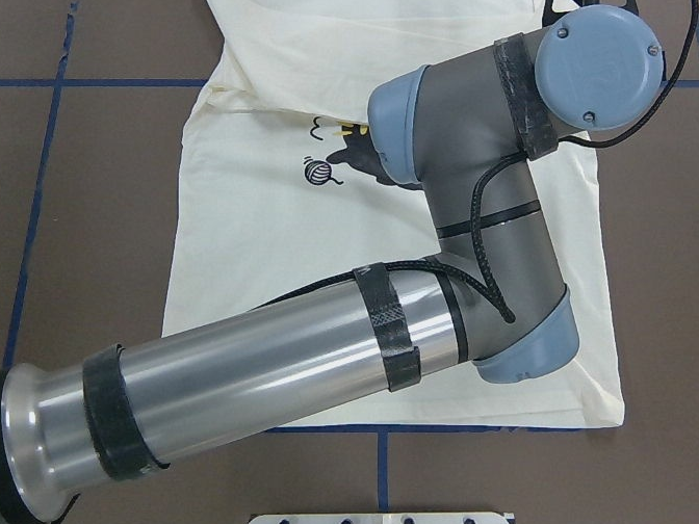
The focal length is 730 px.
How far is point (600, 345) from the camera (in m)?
0.785
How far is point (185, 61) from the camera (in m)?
0.903
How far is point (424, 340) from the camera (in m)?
0.458
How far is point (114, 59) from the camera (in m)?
0.903
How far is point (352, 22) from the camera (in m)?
0.927
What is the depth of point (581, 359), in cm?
77.5
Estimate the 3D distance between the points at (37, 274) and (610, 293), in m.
0.639
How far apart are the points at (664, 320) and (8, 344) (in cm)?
71.3
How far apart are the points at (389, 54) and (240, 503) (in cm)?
53.0
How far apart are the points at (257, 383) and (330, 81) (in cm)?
51.4
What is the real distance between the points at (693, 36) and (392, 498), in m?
0.665
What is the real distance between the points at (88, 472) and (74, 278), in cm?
43.5
